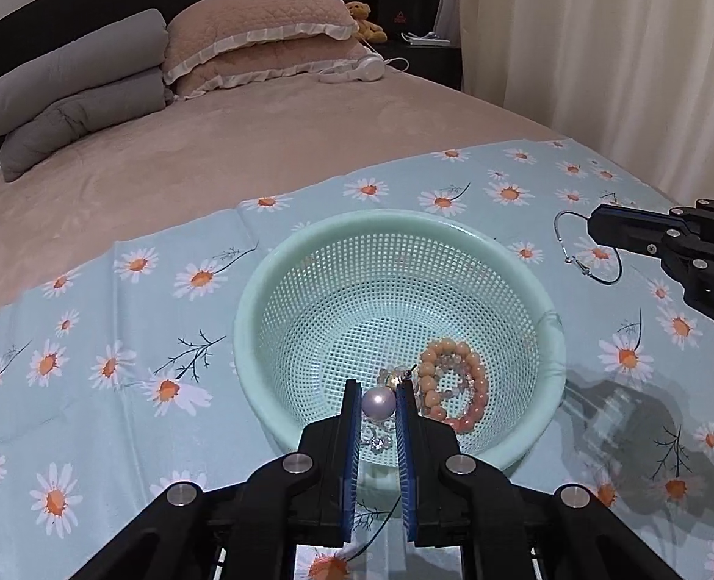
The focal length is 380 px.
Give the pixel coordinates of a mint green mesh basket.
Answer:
(255, 298)

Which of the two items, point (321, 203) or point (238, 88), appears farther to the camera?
point (238, 88)

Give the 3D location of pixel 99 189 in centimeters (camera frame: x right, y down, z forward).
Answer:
(-47.3, -18.6, 55.4)

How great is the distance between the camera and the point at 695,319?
0.300 m

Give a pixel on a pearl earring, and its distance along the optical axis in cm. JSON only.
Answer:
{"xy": [378, 404], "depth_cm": 11.9}

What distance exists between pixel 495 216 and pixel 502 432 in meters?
0.307

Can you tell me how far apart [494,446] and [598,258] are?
318 mm

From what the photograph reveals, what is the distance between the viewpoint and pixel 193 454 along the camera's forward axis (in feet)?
0.744

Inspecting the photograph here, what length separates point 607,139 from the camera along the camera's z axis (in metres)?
0.986

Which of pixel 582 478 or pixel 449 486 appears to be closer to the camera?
pixel 449 486

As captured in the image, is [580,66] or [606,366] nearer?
[606,366]

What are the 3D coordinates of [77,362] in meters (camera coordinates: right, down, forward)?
(-0.270, 0.067, 0.283)

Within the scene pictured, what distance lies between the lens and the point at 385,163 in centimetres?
53.8

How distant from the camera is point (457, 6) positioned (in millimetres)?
1333

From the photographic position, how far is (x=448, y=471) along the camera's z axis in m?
0.068

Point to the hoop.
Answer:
[566, 240]

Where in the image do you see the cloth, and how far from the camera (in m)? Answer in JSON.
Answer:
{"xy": [72, 390], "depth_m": 0.261}

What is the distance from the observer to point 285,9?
94.3 centimetres

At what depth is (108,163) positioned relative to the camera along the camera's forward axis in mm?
649

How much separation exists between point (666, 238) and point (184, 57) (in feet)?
4.076

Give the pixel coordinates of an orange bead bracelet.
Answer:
(453, 383)

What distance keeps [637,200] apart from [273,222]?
23.51 inches
